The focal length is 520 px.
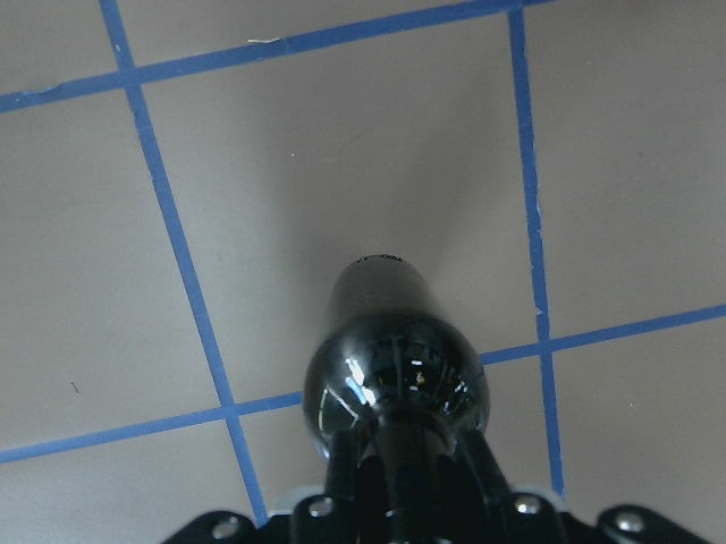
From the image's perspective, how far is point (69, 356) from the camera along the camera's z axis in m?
0.372

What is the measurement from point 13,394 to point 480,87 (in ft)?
1.283

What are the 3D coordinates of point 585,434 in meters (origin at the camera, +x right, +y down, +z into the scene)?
(0.174, 0.131, 0.418)

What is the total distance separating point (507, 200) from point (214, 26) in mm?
216

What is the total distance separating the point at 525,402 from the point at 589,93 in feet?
0.750

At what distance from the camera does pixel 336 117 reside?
0.336m

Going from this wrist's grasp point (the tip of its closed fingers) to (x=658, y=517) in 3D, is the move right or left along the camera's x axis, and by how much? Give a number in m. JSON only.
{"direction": "right", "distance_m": 0.048}

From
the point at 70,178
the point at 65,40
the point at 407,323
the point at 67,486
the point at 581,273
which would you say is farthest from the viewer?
the point at 67,486

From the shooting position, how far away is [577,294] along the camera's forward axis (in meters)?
0.382

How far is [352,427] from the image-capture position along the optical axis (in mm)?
177

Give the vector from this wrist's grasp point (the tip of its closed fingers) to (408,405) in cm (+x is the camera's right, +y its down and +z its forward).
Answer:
(0.1, -1.5, 0.9)

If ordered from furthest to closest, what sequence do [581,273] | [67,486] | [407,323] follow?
[67,486] → [581,273] → [407,323]

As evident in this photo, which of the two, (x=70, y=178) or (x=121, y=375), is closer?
(x=70, y=178)

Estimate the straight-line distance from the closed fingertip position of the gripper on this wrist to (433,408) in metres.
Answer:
0.021

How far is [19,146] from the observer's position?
0.329 m

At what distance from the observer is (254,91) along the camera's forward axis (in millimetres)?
328

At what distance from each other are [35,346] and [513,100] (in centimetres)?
36.8

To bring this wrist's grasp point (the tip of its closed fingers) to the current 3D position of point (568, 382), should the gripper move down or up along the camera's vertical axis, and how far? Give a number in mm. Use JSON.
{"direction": "down", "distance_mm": 27}

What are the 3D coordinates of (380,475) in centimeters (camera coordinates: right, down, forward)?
(0.3, 5.2, 13.4)

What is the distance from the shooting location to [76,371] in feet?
1.233

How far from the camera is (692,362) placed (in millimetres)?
405

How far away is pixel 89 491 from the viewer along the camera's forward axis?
1.332 feet

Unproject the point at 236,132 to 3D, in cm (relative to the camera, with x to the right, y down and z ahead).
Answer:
(-8.4, -8.9, 33.5)

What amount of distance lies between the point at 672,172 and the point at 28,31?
0.421 meters

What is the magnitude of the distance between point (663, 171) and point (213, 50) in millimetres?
307

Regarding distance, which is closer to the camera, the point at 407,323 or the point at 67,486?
the point at 407,323

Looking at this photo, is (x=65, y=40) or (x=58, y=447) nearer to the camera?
(x=65, y=40)
